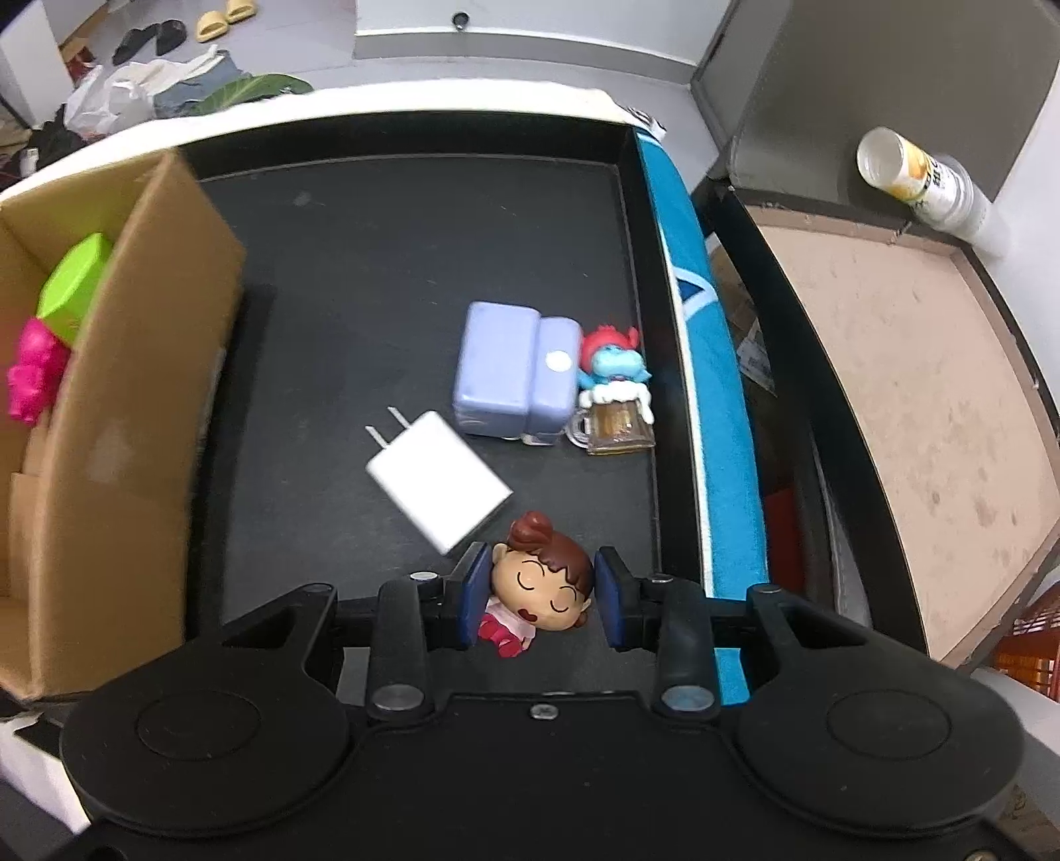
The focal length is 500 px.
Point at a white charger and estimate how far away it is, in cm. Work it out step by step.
Position in the image: (428, 470)
Edge pixels: (396, 437), (479, 526)
Span in the image = √((479 − 396)² + (526 − 437)²) = 122 px
True span ≈ 4.8 cm
Depth = focal length × true span ÷ span in the image = 500 × 4.8 ÷ 122 = 19.7 cm
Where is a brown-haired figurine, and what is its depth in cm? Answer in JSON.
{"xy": [542, 578], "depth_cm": 13.0}
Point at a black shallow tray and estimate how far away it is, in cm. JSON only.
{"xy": [370, 252], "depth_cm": 23.5}
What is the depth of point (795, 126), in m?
0.345
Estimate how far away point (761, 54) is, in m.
0.795
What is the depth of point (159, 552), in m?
0.137
